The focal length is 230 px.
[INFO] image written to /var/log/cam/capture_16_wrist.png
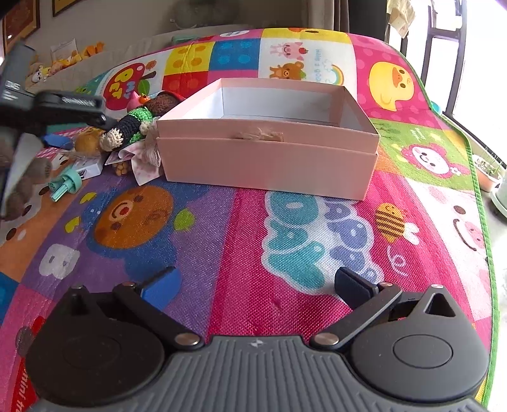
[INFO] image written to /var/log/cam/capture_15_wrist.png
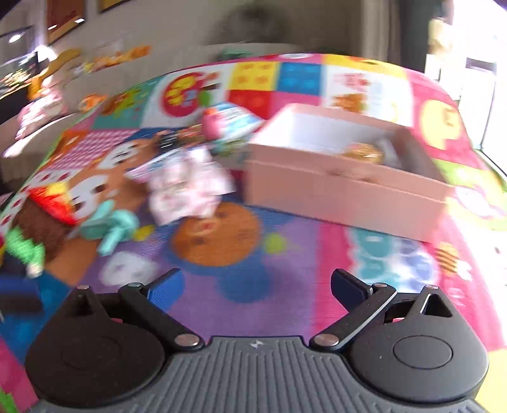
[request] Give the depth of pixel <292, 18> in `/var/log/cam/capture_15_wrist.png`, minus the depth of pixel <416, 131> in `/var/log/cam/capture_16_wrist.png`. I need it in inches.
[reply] 22.4 in.
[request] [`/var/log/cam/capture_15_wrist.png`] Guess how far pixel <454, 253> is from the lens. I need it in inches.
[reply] 7.3 in.
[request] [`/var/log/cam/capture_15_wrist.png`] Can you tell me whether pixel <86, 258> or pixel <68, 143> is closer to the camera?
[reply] Pixel <86, 258>.
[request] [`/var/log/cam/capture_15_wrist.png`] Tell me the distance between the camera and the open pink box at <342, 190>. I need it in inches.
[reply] 7.9 in.
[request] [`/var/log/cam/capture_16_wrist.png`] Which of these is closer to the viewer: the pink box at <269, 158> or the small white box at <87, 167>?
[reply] The pink box.
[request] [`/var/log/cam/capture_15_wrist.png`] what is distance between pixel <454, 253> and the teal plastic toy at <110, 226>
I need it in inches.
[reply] 13.8 in.
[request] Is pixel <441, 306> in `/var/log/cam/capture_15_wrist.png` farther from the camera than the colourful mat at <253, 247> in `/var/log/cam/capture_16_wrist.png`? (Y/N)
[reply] N.
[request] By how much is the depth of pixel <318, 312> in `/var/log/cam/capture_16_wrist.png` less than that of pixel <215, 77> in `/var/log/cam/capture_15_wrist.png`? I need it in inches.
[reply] 13.0 in.
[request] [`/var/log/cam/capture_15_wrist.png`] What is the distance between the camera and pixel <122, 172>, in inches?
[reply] 12.3 in.
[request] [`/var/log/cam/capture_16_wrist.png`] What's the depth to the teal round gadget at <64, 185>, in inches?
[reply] 8.3 in.
